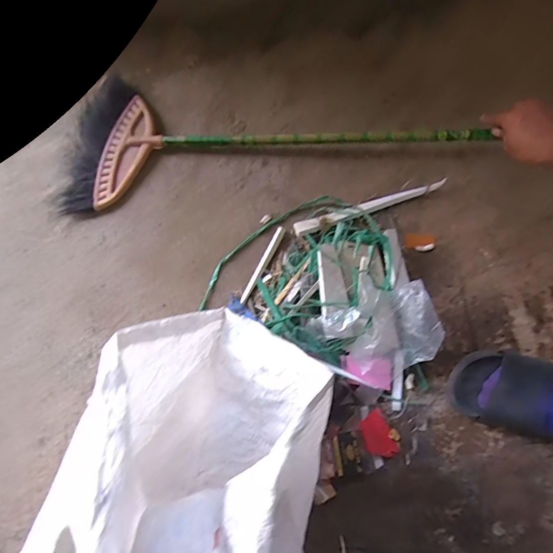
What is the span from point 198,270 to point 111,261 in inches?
6.12

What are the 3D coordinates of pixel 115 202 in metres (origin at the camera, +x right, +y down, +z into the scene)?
(-0.297, -0.137, 0.698)

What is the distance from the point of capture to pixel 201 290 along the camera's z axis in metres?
0.678

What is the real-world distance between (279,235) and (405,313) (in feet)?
0.819

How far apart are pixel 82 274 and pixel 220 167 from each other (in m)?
0.317

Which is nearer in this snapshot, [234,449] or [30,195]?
[234,449]

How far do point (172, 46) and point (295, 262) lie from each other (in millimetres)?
516

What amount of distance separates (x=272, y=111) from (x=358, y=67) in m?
0.193

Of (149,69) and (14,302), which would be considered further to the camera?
(149,69)

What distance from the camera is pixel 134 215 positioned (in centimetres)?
69.5

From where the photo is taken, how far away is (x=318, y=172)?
2.267 feet

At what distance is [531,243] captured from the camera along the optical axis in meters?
0.654

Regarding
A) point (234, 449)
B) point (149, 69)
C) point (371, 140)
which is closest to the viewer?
point (234, 449)

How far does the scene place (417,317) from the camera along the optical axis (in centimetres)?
59.7

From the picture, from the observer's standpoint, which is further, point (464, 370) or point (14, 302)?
point (14, 302)

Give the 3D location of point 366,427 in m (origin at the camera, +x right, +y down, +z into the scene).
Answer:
(0.145, 0.242, 0.608)

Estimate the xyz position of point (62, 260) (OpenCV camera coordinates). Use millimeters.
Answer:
(-389, -28, 685)

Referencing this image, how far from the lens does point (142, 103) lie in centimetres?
70.9

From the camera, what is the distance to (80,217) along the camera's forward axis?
2.267ft

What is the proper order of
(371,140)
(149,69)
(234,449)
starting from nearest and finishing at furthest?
(234,449)
(371,140)
(149,69)

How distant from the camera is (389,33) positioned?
0.711m

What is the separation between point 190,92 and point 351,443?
2.277ft

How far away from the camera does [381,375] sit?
62.0cm
